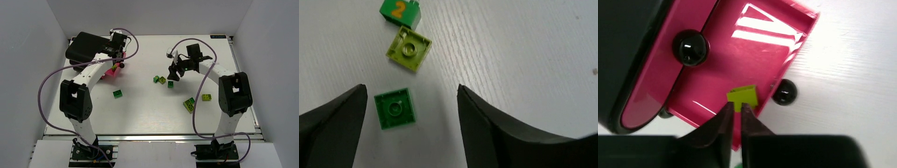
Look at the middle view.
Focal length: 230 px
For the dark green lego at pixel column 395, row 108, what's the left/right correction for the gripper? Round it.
Left 2 centimeters.
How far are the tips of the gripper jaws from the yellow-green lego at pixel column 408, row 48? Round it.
8 centimeters.
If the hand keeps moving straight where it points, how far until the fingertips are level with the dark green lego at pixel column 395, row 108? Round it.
2 centimeters.
